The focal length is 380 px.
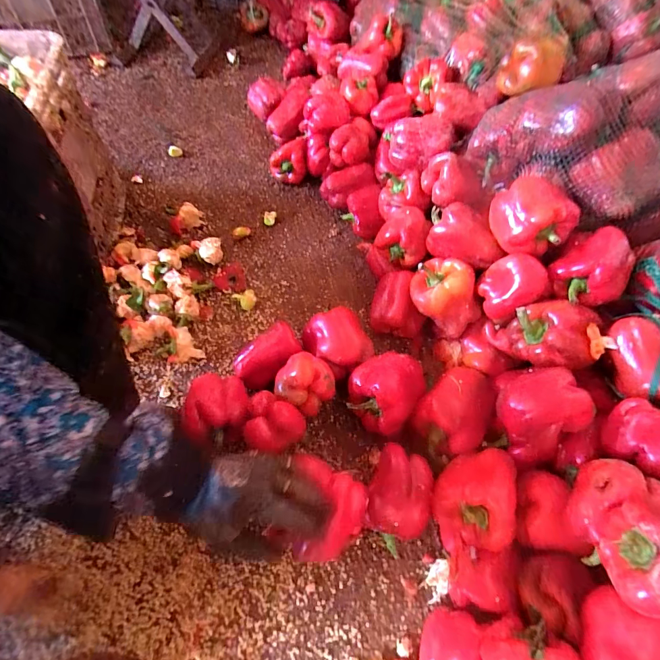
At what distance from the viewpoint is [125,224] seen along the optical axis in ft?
2.62

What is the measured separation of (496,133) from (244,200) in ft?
1.73

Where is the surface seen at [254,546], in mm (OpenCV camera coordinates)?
(-80, 230, 401)

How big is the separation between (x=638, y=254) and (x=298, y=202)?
62.8 cm

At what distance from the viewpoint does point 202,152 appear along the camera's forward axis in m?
0.96

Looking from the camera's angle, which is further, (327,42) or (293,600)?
(327,42)

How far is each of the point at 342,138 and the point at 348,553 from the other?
738 millimetres

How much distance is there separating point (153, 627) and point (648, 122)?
91.6 centimetres

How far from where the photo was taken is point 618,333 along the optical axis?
49.4 centimetres

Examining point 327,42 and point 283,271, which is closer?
point 283,271

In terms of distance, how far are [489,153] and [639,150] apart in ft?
0.65

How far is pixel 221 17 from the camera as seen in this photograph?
4.661 feet

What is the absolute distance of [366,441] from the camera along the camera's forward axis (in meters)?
0.58

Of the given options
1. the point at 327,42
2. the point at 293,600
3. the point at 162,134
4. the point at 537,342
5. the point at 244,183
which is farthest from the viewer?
the point at 327,42

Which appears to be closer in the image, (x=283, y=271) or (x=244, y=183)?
(x=283, y=271)

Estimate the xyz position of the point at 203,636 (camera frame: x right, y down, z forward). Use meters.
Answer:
(-0.149, 0.360, 0.445)

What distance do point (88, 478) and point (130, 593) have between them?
0.21m

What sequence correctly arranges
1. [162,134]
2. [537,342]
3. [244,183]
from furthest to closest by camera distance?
[162,134]
[244,183]
[537,342]

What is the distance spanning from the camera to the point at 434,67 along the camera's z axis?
2.512 feet

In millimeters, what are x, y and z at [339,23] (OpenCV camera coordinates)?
(30, -925, 1144)

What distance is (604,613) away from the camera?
387 millimetres

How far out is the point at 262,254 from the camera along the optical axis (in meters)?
0.77

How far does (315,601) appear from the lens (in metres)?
0.47
